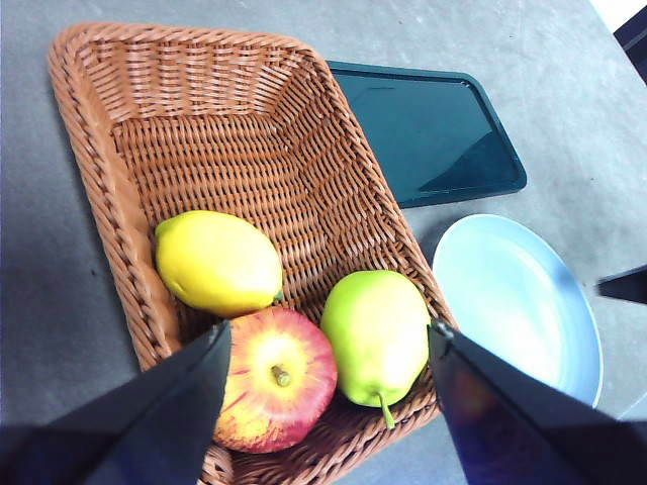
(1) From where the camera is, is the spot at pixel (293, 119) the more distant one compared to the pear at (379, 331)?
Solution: Yes.
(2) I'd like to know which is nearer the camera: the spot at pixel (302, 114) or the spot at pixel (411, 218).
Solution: spot at pixel (302, 114)
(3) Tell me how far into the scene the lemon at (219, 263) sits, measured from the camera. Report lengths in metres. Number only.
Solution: 0.25
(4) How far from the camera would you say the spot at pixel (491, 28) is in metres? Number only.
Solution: 0.66
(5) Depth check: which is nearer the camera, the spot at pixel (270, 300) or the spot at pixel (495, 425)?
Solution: spot at pixel (495, 425)
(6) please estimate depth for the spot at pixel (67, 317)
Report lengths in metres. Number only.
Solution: 0.26
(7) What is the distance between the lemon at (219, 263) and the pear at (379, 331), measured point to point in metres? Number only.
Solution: 0.10
